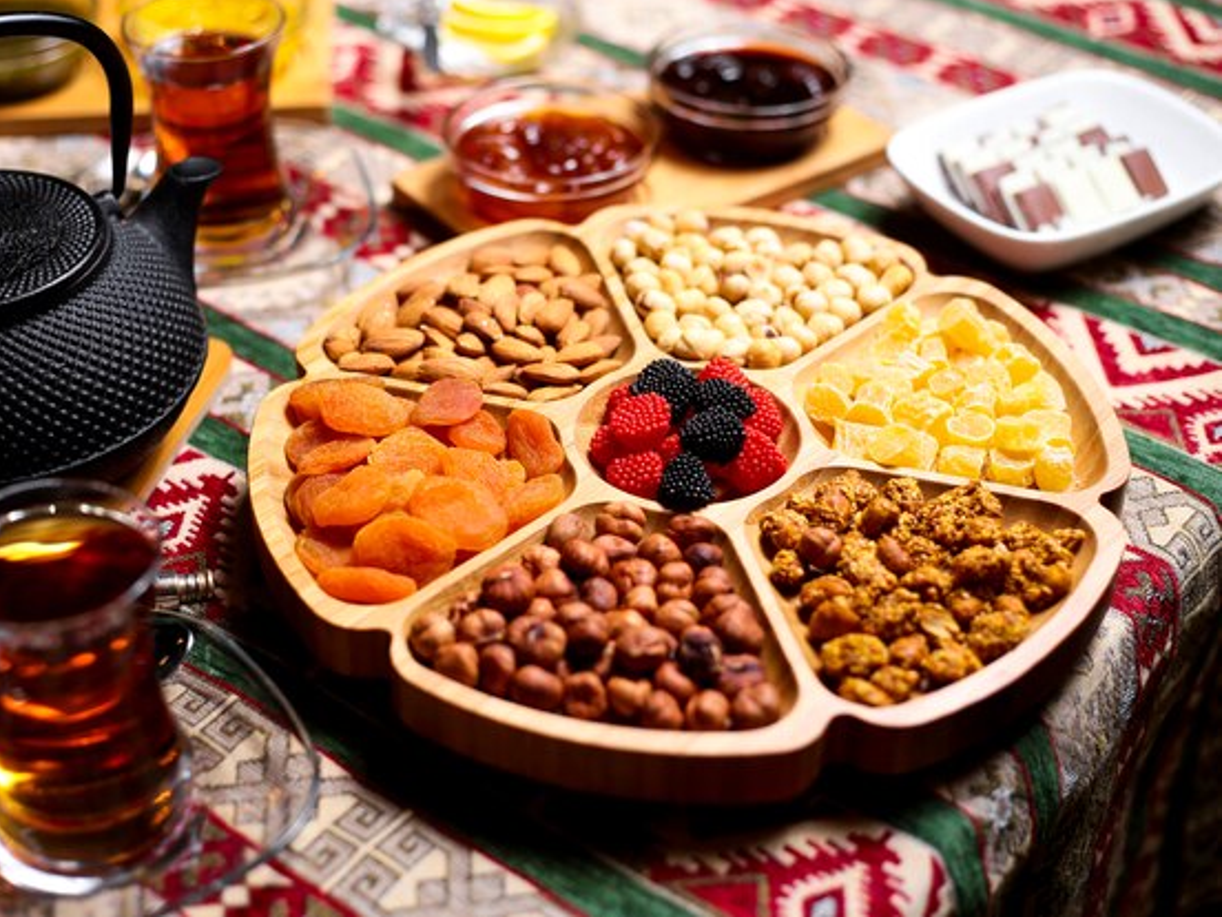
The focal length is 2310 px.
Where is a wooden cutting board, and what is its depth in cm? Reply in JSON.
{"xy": [687, 178], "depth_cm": 92.4}
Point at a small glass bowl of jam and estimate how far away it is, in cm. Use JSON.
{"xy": [547, 149], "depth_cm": 90.3}
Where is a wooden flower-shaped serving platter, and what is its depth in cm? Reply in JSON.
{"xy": [747, 559], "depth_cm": 68.5}
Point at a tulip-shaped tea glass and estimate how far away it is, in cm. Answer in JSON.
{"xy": [67, 681], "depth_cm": 59.1}
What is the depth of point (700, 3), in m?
1.079
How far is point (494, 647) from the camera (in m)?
0.646
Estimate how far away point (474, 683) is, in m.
0.646
